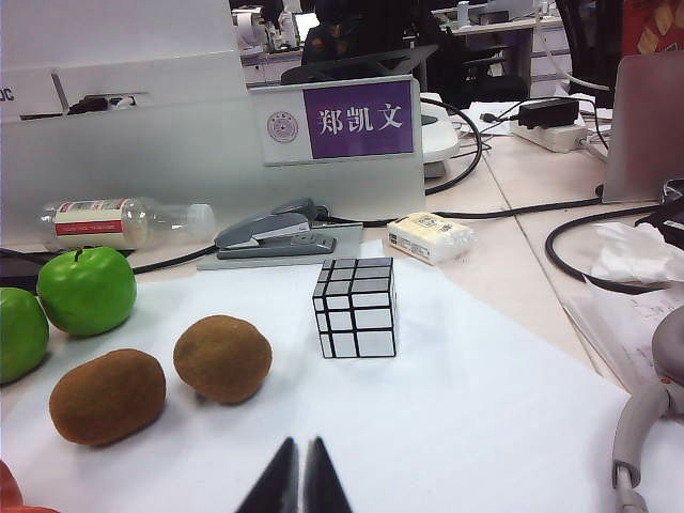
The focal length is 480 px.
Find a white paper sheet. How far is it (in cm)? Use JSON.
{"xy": [481, 421], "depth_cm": 30.4}
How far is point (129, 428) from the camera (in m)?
0.321
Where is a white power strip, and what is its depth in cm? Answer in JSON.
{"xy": [561, 139], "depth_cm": 77.1}
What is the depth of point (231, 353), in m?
0.327
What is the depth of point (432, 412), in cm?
31.7
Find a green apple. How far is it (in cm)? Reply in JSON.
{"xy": [87, 285], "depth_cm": 41.9}
